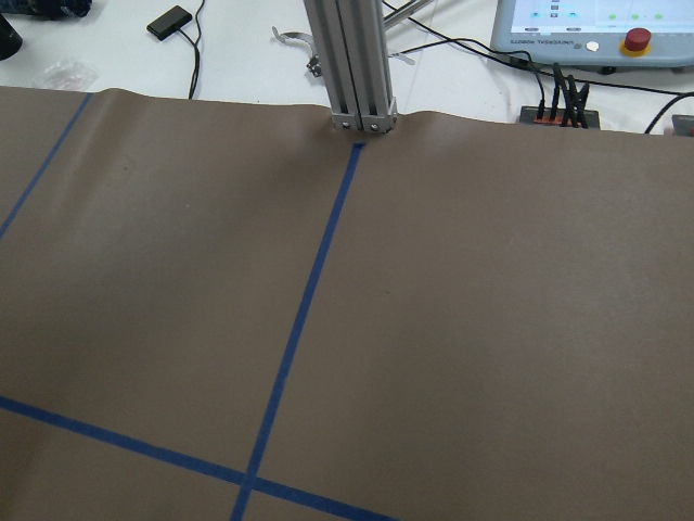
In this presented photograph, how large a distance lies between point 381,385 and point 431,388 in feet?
0.14

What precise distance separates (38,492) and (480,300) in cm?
42.7

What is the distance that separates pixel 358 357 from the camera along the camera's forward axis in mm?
443

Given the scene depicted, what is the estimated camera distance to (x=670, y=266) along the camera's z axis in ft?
1.41

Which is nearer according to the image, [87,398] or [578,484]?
[578,484]

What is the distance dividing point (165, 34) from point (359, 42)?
580 mm

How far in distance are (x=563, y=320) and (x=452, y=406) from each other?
0.12 metres

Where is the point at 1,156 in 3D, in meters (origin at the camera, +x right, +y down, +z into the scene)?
(-0.456, -0.134, 0.656)

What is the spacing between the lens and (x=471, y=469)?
386mm

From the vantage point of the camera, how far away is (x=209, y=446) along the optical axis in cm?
43.0

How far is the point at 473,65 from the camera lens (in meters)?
0.72

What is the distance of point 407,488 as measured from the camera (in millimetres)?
387

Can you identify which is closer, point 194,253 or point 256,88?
point 194,253

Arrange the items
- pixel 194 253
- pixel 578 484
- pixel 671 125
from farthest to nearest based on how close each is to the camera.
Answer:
pixel 671 125 > pixel 194 253 > pixel 578 484

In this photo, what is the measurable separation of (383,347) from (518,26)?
0.52 m

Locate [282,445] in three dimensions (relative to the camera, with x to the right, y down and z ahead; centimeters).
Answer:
(-5.4, 15.7, 41.9)

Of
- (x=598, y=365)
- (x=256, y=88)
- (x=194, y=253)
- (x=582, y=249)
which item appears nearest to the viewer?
(x=598, y=365)

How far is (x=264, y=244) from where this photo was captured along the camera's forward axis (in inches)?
20.32

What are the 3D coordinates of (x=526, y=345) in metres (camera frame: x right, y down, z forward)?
(0.151, 0.073, 0.421)

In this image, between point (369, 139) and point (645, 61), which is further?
point (645, 61)

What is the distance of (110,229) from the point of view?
1.848 feet

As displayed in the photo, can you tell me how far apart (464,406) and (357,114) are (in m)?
0.32

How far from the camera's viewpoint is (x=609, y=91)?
0.65 meters
